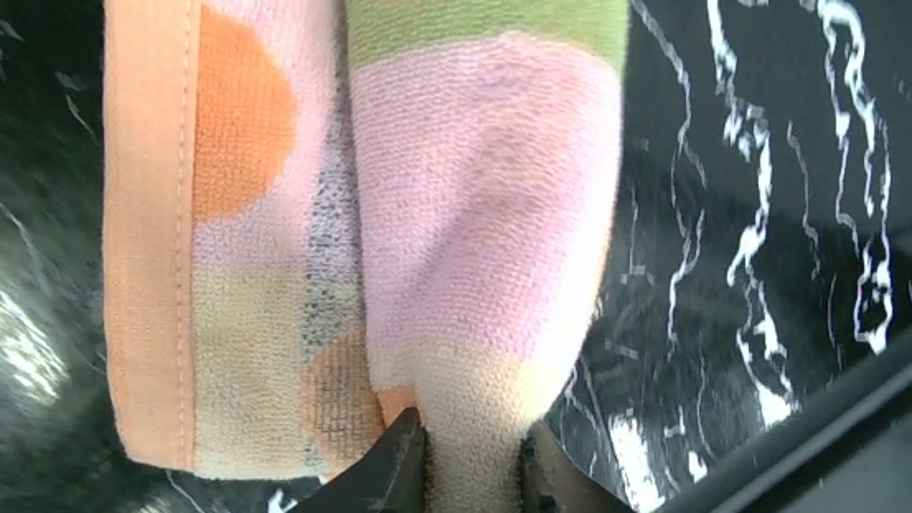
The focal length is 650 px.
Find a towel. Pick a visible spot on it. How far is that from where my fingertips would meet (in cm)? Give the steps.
Where the fingertips would meet: pixel (475, 429), depth ~ 14.9 cm
Towel: pixel (361, 137), depth ~ 13.3 cm
Forward = object depth - fingertip depth = 13.3 - 14.9 = -1.6 cm
Right of the fingertips ~ -2.3 cm
Down from the fingertips ~ -6.2 cm
Total distance = sqrt(forward**2 + right**2 + down**2) = sqrt((-1.6)**2 + (-2.3)**2 + (-6.2)**2) = 6.8 cm
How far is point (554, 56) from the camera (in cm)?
12.1
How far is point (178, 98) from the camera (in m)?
0.125
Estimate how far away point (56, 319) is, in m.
0.141
